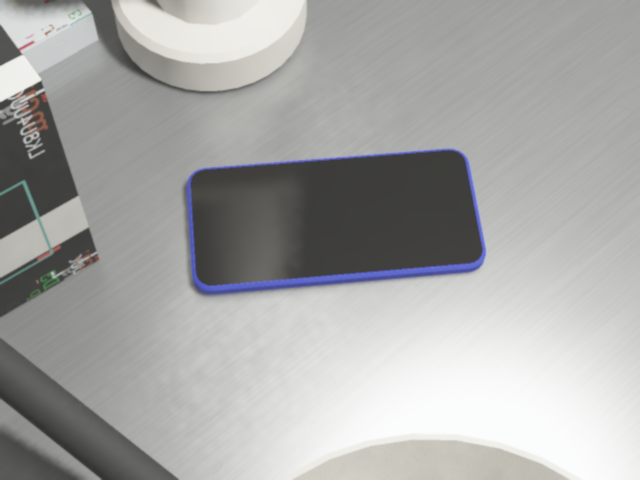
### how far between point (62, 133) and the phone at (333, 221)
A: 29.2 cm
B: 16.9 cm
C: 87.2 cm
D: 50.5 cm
B

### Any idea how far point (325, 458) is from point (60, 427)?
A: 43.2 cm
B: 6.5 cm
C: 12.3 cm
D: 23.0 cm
C

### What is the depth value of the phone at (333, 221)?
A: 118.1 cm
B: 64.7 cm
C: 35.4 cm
B

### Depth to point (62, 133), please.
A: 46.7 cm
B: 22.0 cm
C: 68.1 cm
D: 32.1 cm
C

